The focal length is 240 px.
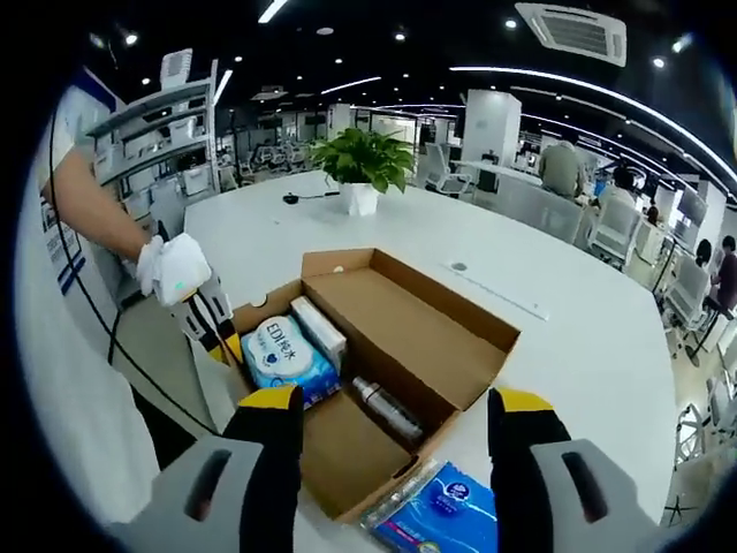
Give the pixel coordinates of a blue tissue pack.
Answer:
(449, 519)

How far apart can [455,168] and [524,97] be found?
3.087m

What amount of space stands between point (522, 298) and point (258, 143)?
666.9cm

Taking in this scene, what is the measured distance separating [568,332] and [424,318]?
340mm

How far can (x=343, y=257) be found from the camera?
0.422m

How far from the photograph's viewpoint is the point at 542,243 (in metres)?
0.788

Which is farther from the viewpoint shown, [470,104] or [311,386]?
[470,104]

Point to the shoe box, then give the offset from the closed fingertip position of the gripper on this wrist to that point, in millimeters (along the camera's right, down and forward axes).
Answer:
(461, 346), offset (88, 30, 178)

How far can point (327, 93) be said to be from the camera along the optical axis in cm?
514.5

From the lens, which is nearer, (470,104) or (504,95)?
(504,95)

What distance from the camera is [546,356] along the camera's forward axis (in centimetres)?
35.8

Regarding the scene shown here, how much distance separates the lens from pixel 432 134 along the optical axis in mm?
5322

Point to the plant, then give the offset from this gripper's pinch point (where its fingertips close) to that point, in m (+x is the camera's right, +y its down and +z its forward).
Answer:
(366, 161), offset (-0.077, -0.453, 0.605)

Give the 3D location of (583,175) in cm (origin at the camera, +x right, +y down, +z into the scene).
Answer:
(206.7, -112.1, 174.0)

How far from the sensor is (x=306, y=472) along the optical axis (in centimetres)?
20.4

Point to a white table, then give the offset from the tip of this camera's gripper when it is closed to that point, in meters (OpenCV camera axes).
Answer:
(288, 236), offset (-0.324, -0.200, 0.593)

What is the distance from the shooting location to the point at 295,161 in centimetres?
537.9

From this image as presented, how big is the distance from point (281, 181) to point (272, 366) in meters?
1.630

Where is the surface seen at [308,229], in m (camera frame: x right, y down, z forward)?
(-0.261, -0.174, 0.765)

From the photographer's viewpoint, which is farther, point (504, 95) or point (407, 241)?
point (504, 95)

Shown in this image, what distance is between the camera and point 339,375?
1.056 ft
